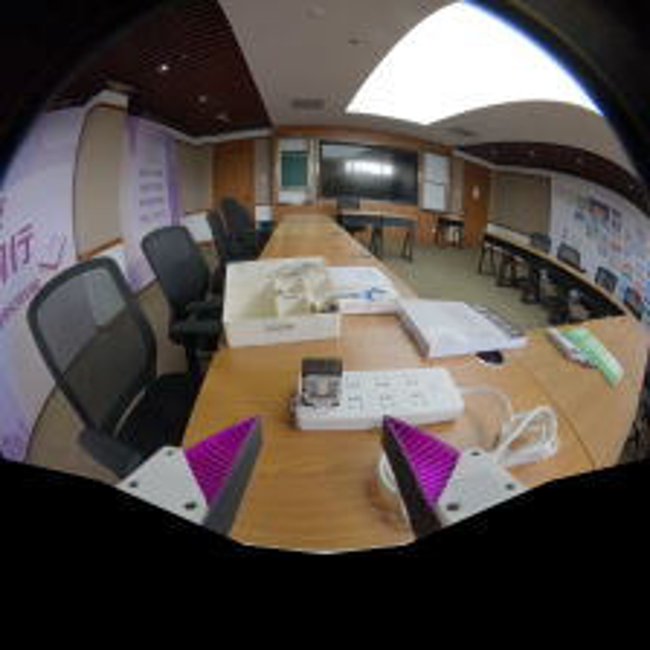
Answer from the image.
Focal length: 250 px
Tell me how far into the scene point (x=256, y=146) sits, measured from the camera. 421.0 centimeters
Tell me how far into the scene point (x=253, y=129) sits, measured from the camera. 394.7 centimeters
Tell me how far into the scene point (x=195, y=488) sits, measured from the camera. 6.8 centimeters
